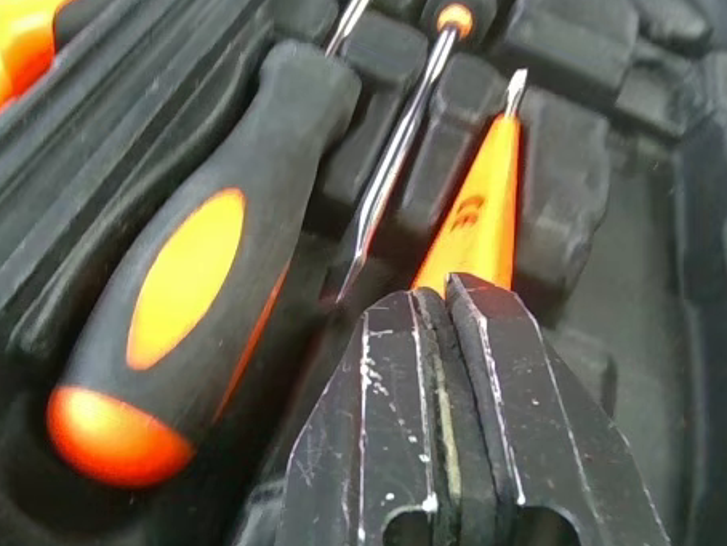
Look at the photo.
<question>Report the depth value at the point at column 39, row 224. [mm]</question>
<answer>Somewhere near 92 millimetres.</answer>
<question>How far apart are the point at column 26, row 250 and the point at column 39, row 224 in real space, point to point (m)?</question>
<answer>About 0.005 metres.</answer>
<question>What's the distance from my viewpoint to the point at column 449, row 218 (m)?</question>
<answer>Depth: 0.127 metres.</answer>
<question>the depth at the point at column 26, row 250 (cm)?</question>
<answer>I'd estimate 9.0 centimetres.</answer>
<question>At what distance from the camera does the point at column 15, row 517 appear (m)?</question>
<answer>Roughly 0.082 metres.</answer>
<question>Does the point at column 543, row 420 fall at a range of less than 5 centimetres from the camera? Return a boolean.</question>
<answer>False</answer>
